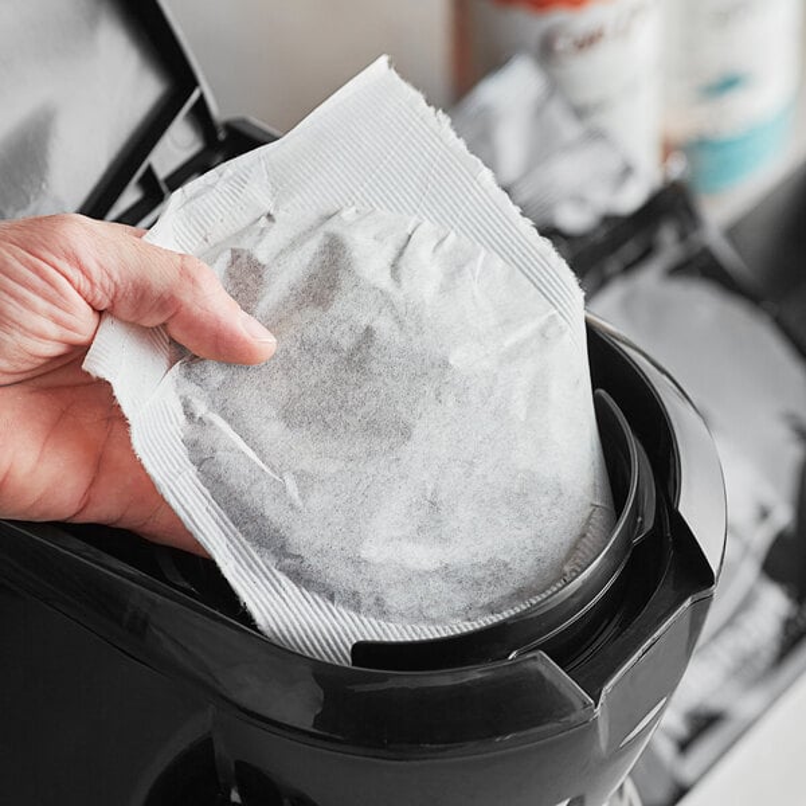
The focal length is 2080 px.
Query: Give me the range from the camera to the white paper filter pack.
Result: That's 53.6 cm.
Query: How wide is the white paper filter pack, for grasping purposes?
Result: Roughly 12.0 cm.
